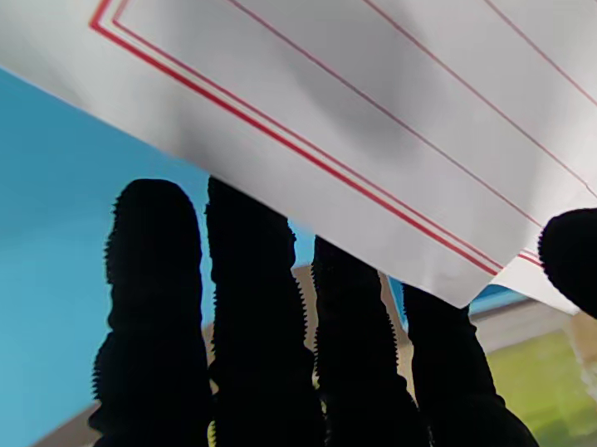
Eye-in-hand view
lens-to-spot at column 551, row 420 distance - 430 mm
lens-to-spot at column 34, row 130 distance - 141 mm
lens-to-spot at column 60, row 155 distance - 150 mm
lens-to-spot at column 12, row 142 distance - 143 mm
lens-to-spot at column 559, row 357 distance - 453 mm
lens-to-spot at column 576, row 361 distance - 444 mm
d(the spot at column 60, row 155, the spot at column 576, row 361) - 494 mm
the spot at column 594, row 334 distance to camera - 448 mm
